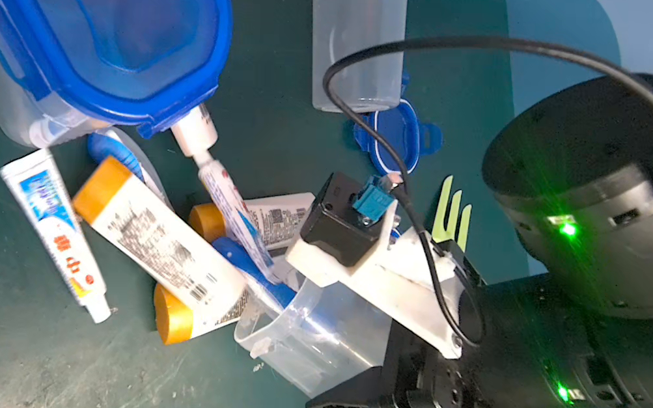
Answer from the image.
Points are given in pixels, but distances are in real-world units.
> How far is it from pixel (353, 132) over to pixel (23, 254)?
~31.2 cm
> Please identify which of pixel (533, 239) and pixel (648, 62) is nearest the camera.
pixel (533, 239)
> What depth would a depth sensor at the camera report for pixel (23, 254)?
~22.4 cm
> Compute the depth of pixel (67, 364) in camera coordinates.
~24.6 cm
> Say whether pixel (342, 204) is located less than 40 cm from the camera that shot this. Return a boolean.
true
